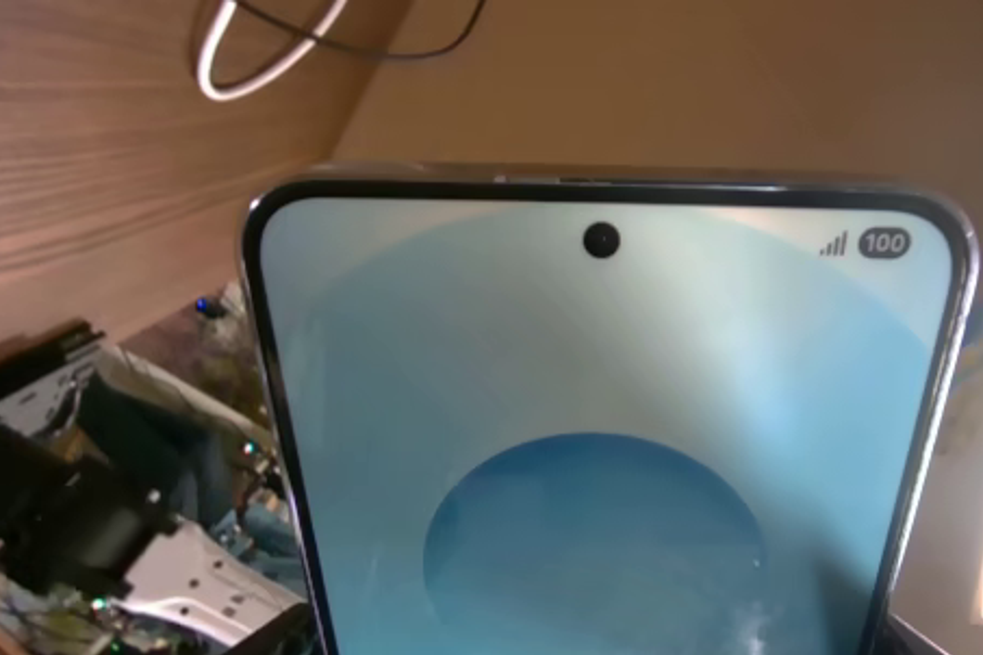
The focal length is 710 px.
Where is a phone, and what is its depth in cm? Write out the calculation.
Location: (608, 371)
Edges: (287, 478), (919, 483)
Size in the image = sqrt((919 - 287)^2 + (483 - 478)^2) = 632 px
True size ≈ 7.3 cm
Depth = focal length * true size / size in the image = 710 * 7.3 / 632 = 8.2 cm
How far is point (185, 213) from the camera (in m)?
0.606
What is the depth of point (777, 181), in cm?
6.9
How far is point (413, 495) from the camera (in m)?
0.082
